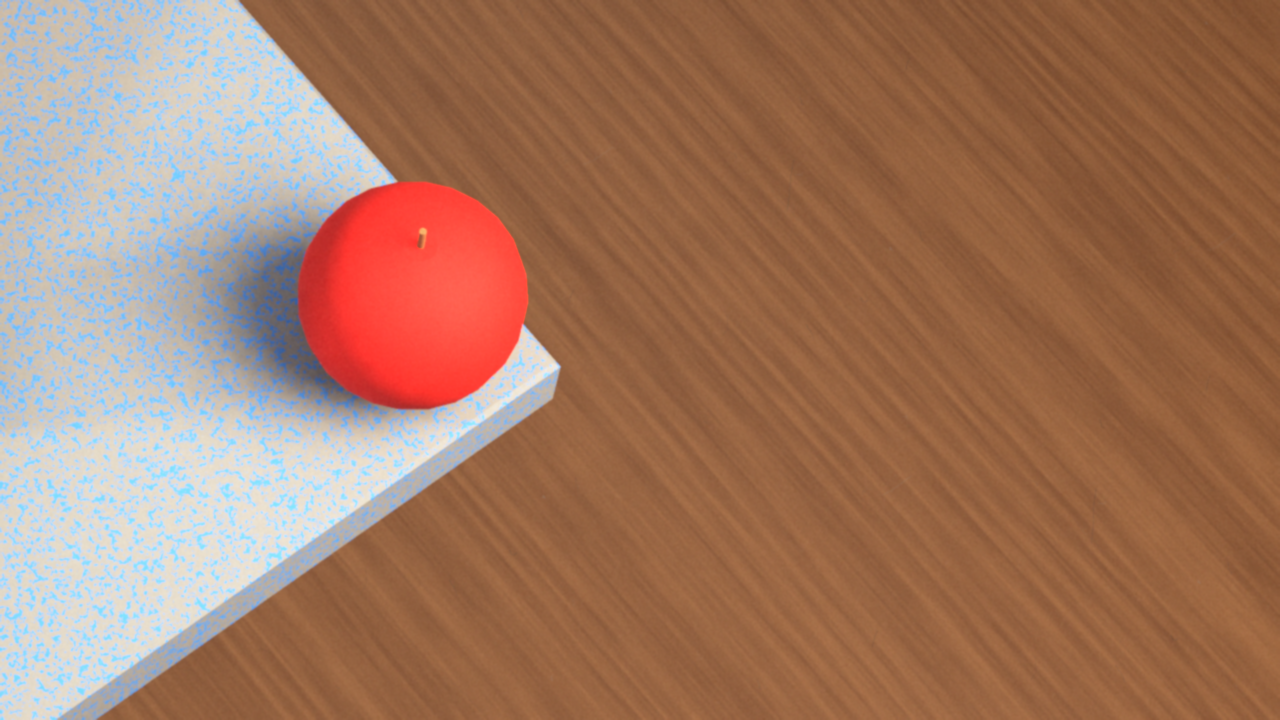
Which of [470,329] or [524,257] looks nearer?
[470,329]

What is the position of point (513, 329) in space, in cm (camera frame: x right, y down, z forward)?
(-4.3, -1.0, 122.4)

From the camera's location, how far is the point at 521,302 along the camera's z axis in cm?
122.6

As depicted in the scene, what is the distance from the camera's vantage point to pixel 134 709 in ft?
7.206

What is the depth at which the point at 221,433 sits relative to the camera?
1.243m

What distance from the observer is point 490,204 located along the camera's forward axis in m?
2.384

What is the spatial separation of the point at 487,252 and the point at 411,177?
117.9cm

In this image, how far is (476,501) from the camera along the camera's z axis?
2.287 metres

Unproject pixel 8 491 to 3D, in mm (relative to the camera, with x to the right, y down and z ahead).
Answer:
(-214, 44, 1224)

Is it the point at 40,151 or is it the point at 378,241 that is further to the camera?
the point at 40,151

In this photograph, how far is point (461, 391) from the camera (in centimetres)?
122.3

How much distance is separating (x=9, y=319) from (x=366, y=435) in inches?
5.12

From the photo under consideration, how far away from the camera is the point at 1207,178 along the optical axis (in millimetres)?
2465

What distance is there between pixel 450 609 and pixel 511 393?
1000 mm

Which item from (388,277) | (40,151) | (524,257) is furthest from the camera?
(524,257)

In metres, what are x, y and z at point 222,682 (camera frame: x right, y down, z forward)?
(-0.255, 0.197, 2.211)

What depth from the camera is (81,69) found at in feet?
4.264

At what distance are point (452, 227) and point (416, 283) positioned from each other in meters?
0.025

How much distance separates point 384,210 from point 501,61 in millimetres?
1230

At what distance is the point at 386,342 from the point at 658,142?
1232mm

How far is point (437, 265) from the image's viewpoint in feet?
3.945

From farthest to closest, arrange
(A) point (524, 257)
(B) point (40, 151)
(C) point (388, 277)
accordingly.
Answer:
1. (A) point (524, 257)
2. (B) point (40, 151)
3. (C) point (388, 277)

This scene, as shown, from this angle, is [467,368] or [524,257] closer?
[467,368]
